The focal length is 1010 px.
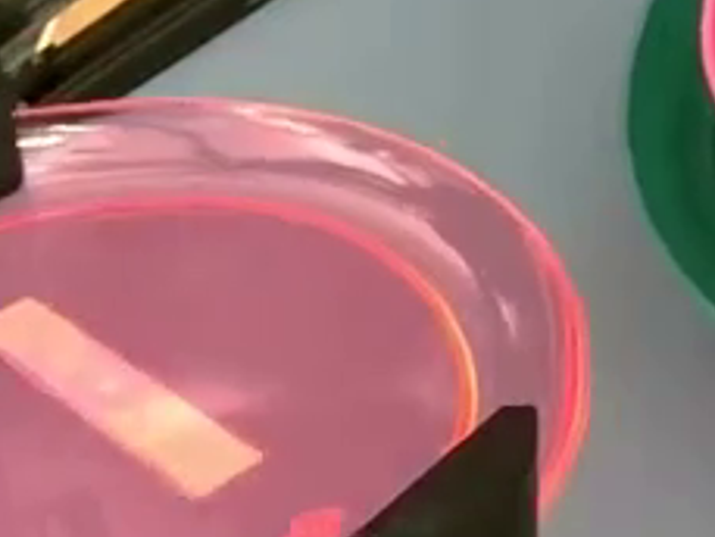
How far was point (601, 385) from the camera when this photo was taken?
27.5 cm

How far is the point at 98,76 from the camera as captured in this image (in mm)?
641

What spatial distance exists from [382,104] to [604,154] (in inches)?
5.19

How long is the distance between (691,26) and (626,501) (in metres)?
0.14

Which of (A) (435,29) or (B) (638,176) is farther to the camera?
(A) (435,29)

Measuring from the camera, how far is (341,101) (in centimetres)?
45.8

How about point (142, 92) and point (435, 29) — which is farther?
point (142, 92)

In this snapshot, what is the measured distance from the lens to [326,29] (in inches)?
19.87

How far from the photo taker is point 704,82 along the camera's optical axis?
0.28 meters

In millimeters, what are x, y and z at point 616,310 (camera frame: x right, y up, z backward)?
(75, -12, -286)

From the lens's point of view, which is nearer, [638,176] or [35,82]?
[638,176]

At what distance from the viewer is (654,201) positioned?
255 mm

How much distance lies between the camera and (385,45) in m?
0.46

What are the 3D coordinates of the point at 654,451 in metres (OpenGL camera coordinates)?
(0.076, -0.047, -0.252)

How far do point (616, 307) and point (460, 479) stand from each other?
21.4 cm

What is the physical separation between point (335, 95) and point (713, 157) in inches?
9.12

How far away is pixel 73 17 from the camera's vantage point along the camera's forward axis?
0.74m

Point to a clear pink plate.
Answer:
[76,401]
